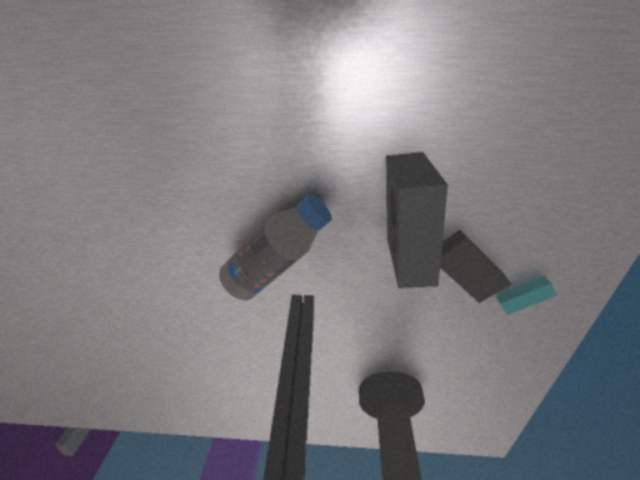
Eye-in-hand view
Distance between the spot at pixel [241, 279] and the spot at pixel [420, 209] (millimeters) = 172
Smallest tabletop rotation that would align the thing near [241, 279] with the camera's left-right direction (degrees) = 46
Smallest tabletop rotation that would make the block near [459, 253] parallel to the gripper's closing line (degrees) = 41
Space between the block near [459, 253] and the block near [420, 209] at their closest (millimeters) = 20
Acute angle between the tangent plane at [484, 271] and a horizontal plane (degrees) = 0
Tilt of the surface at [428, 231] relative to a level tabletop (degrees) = 0
